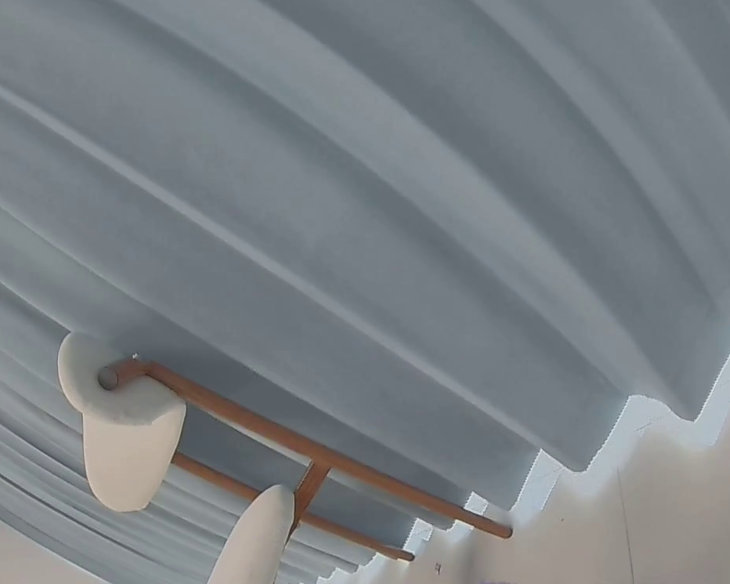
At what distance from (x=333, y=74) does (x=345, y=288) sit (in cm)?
22.7

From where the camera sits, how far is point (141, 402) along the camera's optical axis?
488 mm

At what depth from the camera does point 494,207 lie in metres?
0.369

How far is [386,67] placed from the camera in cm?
35.1

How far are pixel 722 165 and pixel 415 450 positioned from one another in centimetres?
57.8

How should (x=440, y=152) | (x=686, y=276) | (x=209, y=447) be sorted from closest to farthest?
(x=440, y=152) → (x=686, y=276) → (x=209, y=447)

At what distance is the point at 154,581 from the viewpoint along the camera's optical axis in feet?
6.904

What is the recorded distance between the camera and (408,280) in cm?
50.1

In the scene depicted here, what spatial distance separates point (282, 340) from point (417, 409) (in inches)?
9.32

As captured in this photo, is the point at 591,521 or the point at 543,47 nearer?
the point at 543,47

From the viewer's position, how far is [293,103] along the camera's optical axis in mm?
465

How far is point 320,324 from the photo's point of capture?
0.619 m

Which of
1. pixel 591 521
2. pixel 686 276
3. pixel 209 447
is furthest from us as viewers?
pixel 209 447

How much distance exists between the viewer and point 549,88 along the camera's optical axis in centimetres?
38.2

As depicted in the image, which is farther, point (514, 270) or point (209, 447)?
point (209, 447)

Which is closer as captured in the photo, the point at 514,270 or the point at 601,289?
the point at 601,289

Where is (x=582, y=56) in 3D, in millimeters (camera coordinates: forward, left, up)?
(350, -191, 241)

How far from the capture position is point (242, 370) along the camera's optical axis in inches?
24.87

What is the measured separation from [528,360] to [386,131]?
0.348 m

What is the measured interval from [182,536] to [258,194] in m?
1.307

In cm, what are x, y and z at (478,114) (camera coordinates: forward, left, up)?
(37.2, -9.7, 16.9)

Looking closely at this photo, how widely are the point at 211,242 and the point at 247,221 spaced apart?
0.154m

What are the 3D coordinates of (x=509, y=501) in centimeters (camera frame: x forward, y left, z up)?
(66.0, -26.4, -38.7)
